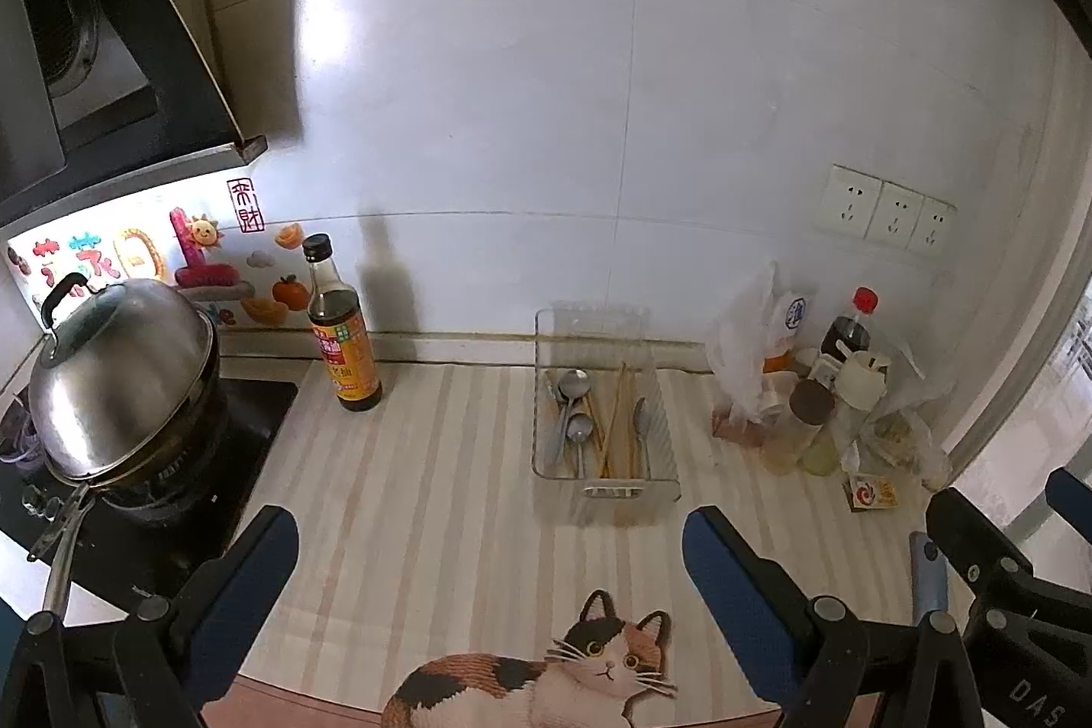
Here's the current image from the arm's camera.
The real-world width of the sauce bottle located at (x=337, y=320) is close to 5.8 cm.
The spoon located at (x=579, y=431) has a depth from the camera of 54.7 cm.
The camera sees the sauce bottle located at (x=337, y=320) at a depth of 49.0 cm.
